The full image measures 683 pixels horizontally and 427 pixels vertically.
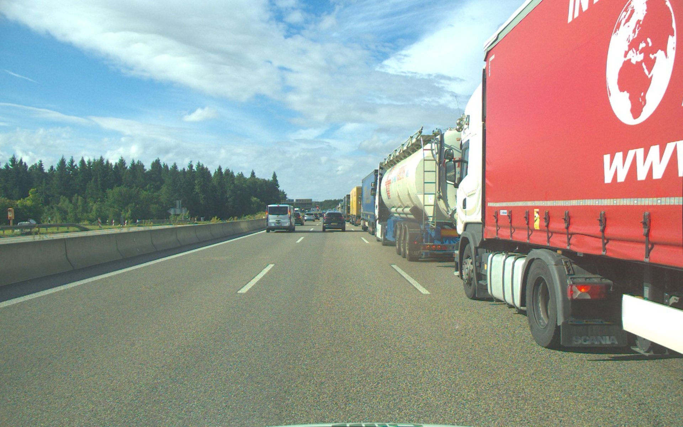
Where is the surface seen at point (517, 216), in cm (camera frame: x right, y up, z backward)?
(225, -9, -759)

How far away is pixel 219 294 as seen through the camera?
10708mm

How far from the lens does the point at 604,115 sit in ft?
17.1

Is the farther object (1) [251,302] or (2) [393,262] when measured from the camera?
(2) [393,262]

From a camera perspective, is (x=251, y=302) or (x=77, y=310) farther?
(x=251, y=302)

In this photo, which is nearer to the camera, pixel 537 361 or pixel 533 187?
pixel 537 361

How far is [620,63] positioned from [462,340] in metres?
3.45

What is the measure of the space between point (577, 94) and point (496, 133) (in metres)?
2.63

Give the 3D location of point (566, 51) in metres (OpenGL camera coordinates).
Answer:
(2.32, 1.60, -6.09)

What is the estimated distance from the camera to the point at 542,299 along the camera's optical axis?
22.1 ft

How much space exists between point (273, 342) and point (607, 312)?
3.71 metres

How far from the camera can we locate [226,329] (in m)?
7.59

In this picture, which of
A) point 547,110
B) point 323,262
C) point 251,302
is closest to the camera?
point 547,110

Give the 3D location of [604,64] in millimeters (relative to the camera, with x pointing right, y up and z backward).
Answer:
(2345, 1261, -5239)

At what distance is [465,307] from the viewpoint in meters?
9.31

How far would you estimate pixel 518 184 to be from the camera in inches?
295

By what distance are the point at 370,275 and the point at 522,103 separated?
24.2 feet

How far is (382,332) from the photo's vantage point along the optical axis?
731 cm

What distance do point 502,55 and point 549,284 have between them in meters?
3.31

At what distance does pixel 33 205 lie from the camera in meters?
71.9

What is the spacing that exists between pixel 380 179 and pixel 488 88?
20390 millimetres

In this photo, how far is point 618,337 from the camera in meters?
5.94

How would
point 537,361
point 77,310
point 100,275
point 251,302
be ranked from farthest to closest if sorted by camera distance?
point 100,275
point 251,302
point 77,310
point 537,361
